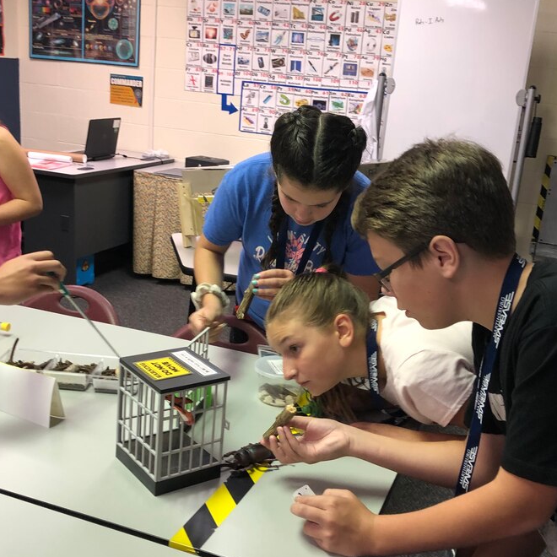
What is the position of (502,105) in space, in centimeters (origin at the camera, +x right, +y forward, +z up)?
(125, 365, 96)

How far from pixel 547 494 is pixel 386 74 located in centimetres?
369

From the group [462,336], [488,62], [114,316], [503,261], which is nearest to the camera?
[503,261]

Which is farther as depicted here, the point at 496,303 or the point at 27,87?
the point at 27,87

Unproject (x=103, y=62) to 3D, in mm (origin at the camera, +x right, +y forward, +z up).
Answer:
(-1316, 4959, 1626)

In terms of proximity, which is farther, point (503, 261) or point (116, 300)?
point (116, 300)

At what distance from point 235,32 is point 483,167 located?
3965 mm

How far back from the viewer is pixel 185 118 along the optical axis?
483cm

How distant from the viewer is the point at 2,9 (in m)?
5.06

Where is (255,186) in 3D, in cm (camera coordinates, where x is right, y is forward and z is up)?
(-7, 189, 27)

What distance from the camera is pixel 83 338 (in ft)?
5.64

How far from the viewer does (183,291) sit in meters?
4.47

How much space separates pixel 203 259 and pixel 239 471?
94cm

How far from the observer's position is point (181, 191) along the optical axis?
140 inches

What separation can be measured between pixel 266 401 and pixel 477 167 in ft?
2.48

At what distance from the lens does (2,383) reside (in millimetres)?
1309

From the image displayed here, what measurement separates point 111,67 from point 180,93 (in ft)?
1.98

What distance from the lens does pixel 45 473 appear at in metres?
1.14

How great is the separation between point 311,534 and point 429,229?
497 millimetres

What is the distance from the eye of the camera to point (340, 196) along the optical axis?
5.66 feet

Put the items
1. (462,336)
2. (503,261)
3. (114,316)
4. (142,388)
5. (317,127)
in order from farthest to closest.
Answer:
(114,316) → (317,127) → (462,336) → (142,388) → (503,261)

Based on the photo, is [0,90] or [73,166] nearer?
[73,166]

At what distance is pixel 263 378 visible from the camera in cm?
159
